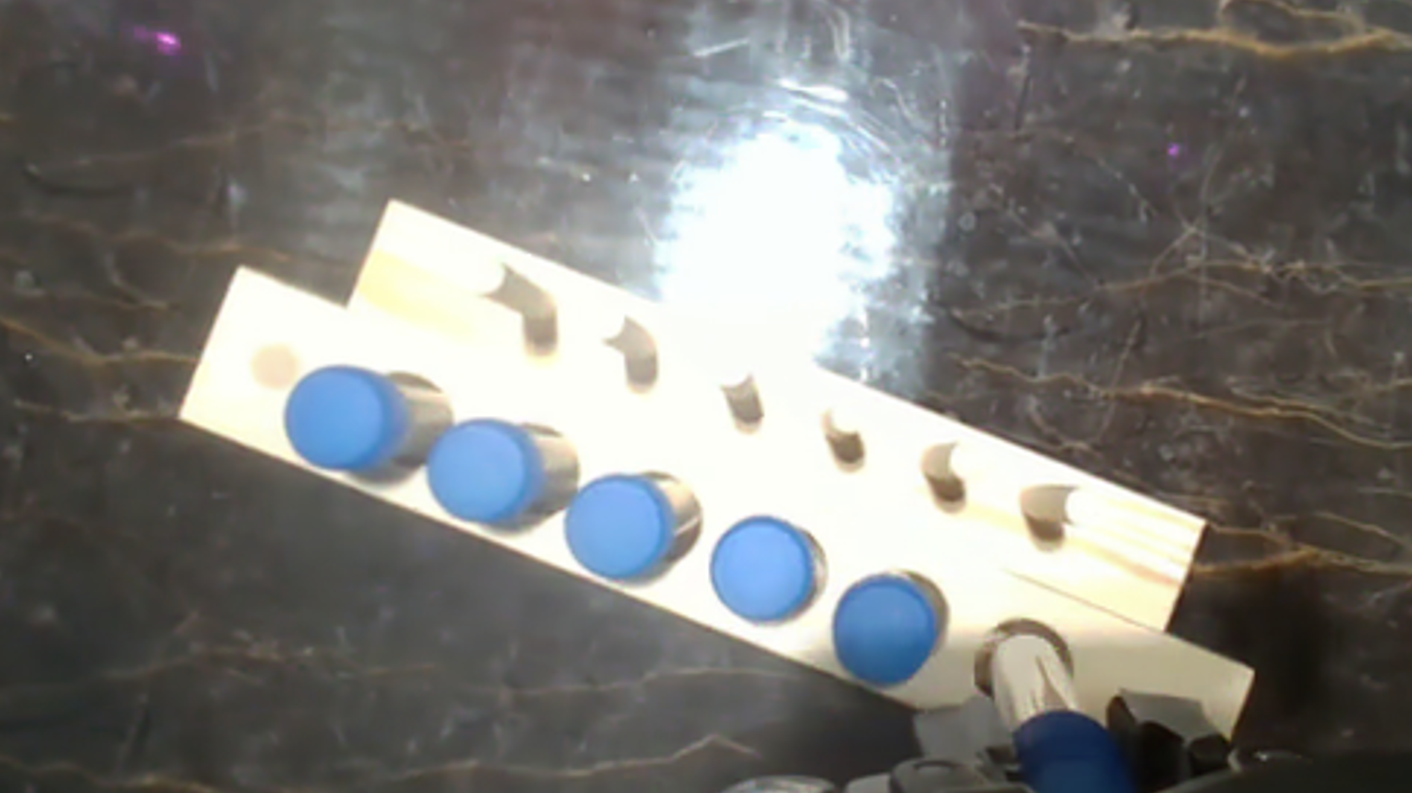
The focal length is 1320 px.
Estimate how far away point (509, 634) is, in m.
0.366
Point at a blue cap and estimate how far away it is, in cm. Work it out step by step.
Position in the image: (348, 409)
Endpoints: (347, 368), (347, 470)
Span in pixels = 470 − 368 = 102 px
Real span ≈ 2.0 cm
Depth = focal length × real span ÷ span in pixels = 1320 × 2.0 ÷ 102 = 25.9 cm
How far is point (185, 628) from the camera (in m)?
0.364
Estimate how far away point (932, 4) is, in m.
0.371
